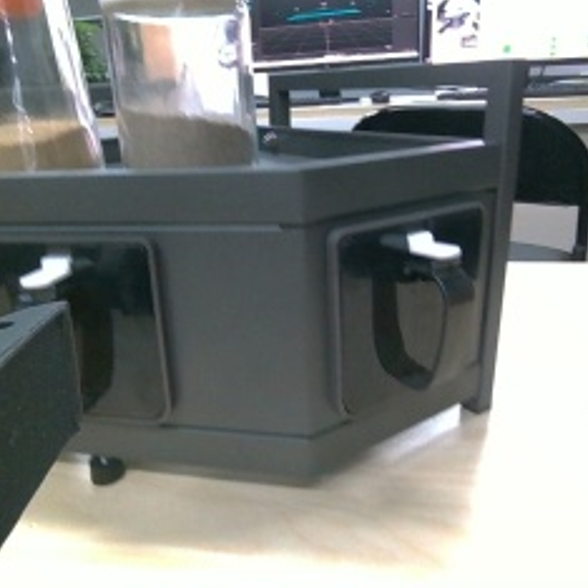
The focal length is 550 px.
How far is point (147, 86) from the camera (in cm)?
22.0
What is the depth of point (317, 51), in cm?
182.2
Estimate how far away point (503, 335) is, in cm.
36.1
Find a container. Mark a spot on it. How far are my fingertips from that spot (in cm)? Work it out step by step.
Where the fingertips would meet: pixel (331, 318), depth ~ 11.2 cm
Container: pixel (177, 26), depth ~ 21.1 cm
Forward = object depth - fingertip depth = 21.1 - 11.2 = 9.9 cm
Right of the fingertips ~ -5.2 cm
Down from the fingertips ~ -10.7 cm
Straight-line distance = sqrt(forward**2 + right**2 + down**2) = sqrt(9.9**2 + (-5.2)**2 + (-10.7)**2) = 15.5 cm
